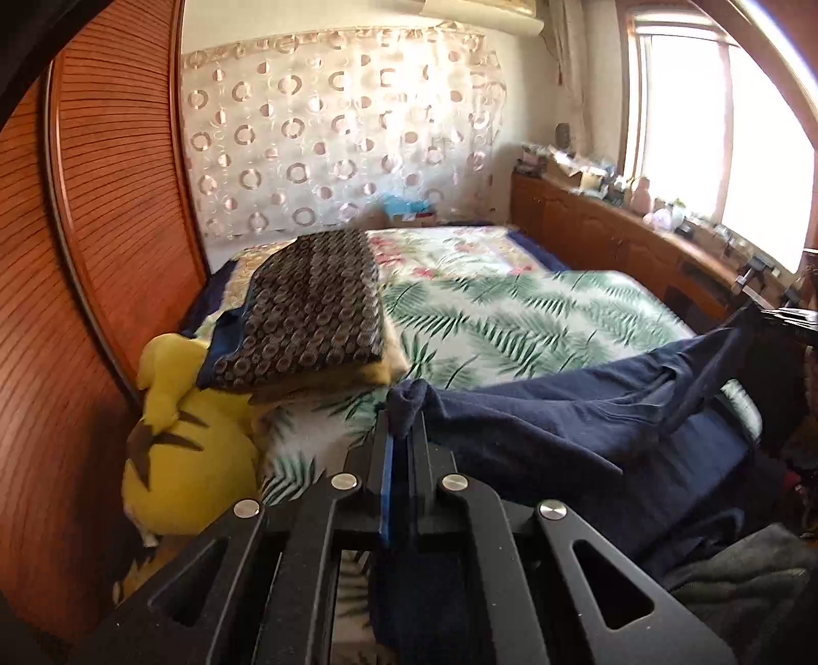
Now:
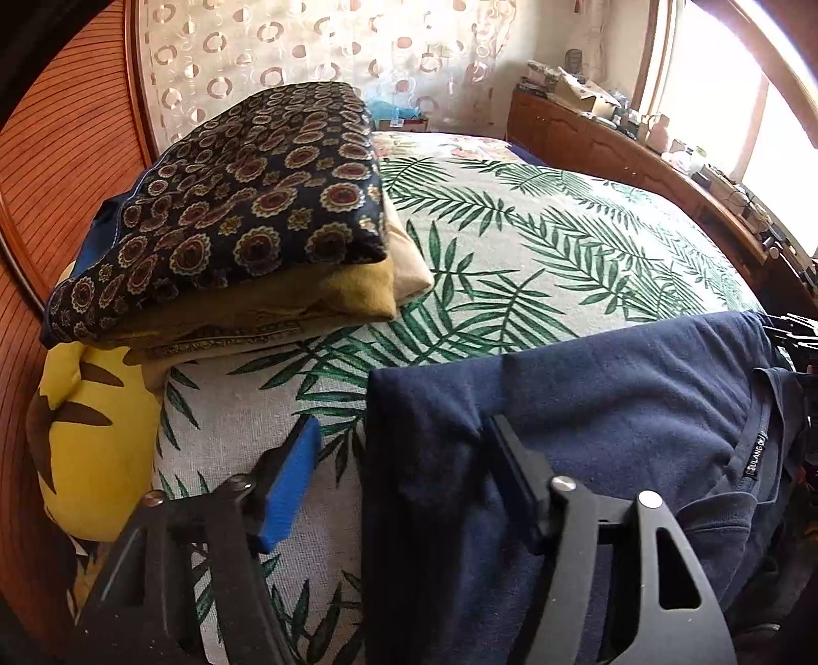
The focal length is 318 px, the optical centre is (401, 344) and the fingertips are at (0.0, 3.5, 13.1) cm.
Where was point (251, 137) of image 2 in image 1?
[313, 287]
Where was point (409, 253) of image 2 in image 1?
[397, 355]
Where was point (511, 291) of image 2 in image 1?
[453, 372]
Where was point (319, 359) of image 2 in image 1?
[355, 404]
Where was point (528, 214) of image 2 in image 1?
[477, 320]
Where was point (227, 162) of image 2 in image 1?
[301, 300]
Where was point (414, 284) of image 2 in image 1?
[399, 371]
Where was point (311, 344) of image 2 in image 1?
[351, 397]
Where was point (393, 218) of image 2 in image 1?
[391, 335]
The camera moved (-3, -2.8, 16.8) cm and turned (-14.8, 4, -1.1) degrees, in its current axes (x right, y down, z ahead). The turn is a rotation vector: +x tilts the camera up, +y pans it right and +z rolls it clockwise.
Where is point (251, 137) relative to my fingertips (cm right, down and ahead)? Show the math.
Same point in image 1: (313, 287)
Lens distortion: too large to triangulate
Depth ≈ 15.0 cm
Right of the camera ≈ -9.3 cm
Down from the camera ≈ -12.9 cm
Offset = (right, down, depth) − fingertips = (-9.3, -12.9, 15.0) − (0.0, 3.5, 13.1) = (-9.3, -16.4, 1.9) cm
Between the fingers? no
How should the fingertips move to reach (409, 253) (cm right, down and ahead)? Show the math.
Same point in image 1: (397, 355)
Lens distortion: small
Corrected for the turn = (397, 355) rotated by (14.8, -4, 1.1) degrees = (375, 271)
Shift in x = 375 − 409 = -34 px
Pixels from centre = 375 − 401 = -26 px
Depth = (focal length × move right − pixels from centre × move ahead) / shift = (318 × (-3) − (-26) × 16.8) / (-34) = (-954 − (-436.8)) / (-34) = -517.2 / (-34) = 15.2 cm
Right of the camera ≈ 0.4 cm
Down from the camera ≈ -4.5 cm
Offset = (right, down, depth) − fingertips = (0.4, -4.5, 15.2) − (0.0, 3.5, 13.1) = (0.4, -8.0, 2.1) cm
Between the fingers? no
